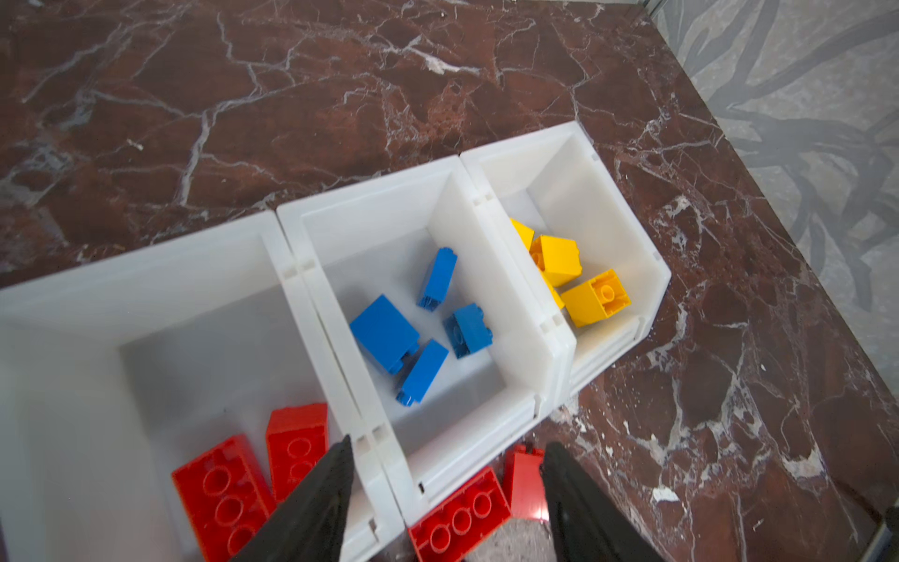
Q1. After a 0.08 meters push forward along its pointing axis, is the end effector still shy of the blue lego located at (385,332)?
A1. Yes.

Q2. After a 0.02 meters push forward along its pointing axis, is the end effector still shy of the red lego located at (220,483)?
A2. Yes.

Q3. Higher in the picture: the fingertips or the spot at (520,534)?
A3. The fingertips are higher in the picture.

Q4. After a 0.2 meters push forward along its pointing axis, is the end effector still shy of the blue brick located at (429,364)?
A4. No.

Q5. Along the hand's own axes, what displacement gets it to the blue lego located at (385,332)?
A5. The fingertips will meet the blue lego located at (385,332) after a gripper-frame move of 4.0 centimeters left, 3.7 centimeters down and 11.3 centimeters forward.

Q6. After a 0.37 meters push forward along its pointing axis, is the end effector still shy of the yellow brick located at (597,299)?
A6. No.

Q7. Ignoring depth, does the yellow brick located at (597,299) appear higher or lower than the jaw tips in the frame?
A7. In the frame, the yellow brick located at (597,299) appears higher than the jaw tips.

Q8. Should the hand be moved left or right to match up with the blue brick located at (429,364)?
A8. Going by the photo, left.

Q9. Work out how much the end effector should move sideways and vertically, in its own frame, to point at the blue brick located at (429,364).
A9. The sideways and vertical offset from the gripper's axis to the blue brick located at (429,364) is 1.1 centimeters left and 5.6 centimeters down.

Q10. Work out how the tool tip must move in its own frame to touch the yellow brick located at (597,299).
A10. You'd move 12.5 centimeters right, 4.2 centimeters down and 16.2 centimeters forward.

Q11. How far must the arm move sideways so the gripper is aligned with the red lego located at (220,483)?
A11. Just about 12.4 centimeters left.

